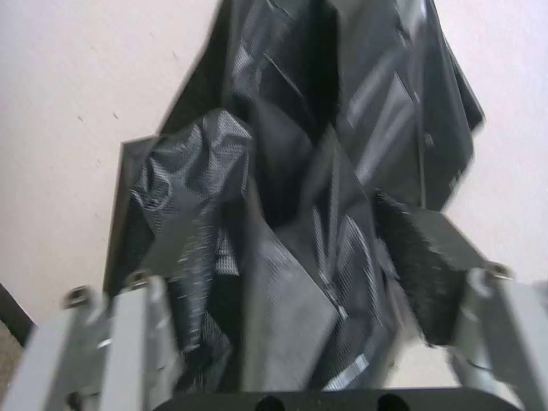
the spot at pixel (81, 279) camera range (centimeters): 49.2
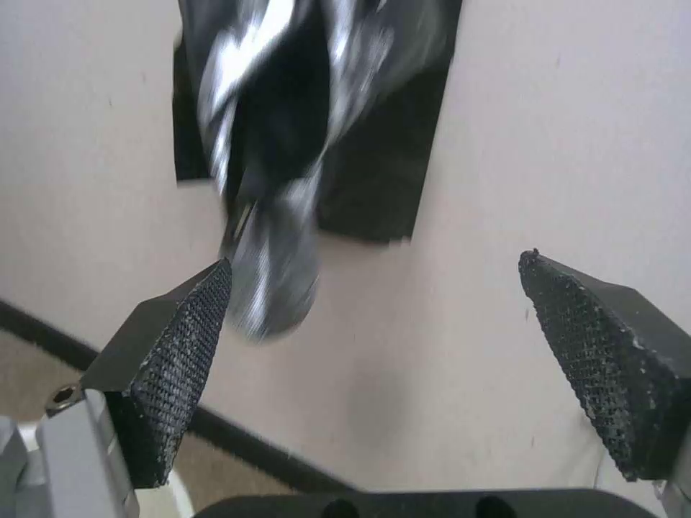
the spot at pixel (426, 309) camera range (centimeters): 46.5
